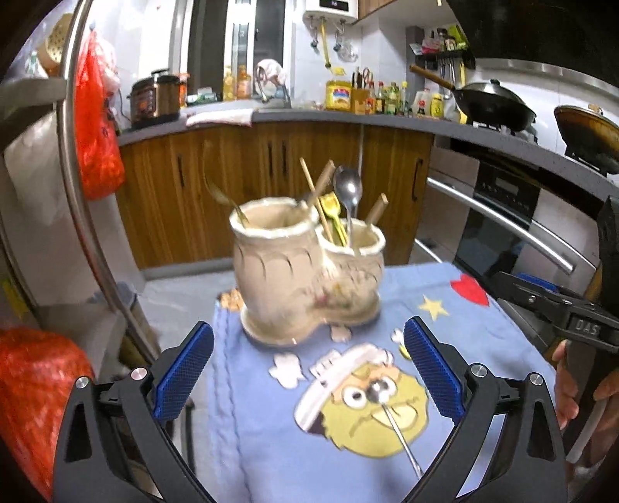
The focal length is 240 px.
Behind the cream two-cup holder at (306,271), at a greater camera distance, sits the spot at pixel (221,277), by 38 inches.
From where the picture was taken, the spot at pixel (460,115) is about 36 inches away.
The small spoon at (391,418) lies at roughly 7 inches from the camera.
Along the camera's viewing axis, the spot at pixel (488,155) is 18 inches out.
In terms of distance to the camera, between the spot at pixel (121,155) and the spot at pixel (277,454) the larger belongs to the spot at pixel (121,155).
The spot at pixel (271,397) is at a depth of 8 inches.
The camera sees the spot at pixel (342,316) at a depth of 11 inches.
